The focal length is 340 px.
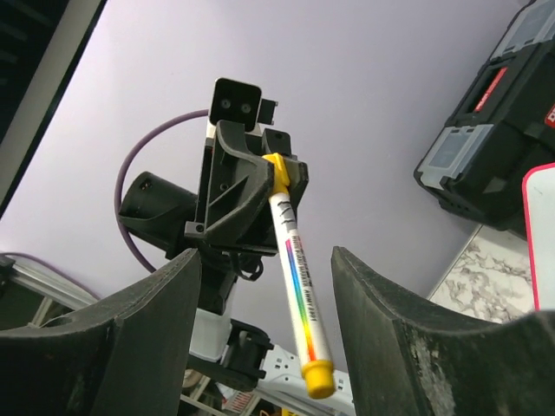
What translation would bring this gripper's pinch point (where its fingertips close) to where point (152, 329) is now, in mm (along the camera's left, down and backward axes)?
(26, 10, 65)

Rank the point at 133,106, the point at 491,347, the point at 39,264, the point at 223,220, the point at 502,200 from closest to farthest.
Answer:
the point at 491,347 → the point at 223,220 → the point at 502,200 → the point at 133,106 → the point at 39,264

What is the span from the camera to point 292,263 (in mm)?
139

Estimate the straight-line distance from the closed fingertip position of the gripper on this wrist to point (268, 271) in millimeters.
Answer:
651

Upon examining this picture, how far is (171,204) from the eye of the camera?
31.7 cm

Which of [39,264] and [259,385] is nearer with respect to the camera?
[259,385]

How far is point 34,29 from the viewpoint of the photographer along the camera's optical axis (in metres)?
2.210

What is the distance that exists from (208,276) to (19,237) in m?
0.642

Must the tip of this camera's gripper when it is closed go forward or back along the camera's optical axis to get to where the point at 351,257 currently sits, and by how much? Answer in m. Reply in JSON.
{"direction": "back", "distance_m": 0.022}

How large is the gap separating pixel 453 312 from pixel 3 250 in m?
0.941

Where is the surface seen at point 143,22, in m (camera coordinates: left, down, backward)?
(0.270, -0.372, -0.667)

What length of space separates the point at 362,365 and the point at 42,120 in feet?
9.701

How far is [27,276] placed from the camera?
0.734m

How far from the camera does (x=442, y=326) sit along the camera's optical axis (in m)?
0.066

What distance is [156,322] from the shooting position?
3.45 inches

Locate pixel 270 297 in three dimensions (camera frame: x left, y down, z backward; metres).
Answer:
(0.021, 0.207, -0.805)

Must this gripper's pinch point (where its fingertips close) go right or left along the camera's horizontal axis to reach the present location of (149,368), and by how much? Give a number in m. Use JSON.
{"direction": "left", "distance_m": 0.026}

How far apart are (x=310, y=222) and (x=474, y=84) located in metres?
0.436

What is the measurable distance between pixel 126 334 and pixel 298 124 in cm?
69.6

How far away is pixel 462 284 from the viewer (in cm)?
71.4

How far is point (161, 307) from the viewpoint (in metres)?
0.091

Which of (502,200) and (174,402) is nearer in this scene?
(174,402)

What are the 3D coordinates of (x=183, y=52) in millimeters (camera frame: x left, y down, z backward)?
(195, -318, -683)

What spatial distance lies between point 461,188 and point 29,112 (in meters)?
2.832

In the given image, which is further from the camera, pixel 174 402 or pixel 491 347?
pixel 174 402

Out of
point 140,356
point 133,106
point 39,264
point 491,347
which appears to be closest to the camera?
point 491,347

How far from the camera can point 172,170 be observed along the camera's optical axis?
734 millimetres
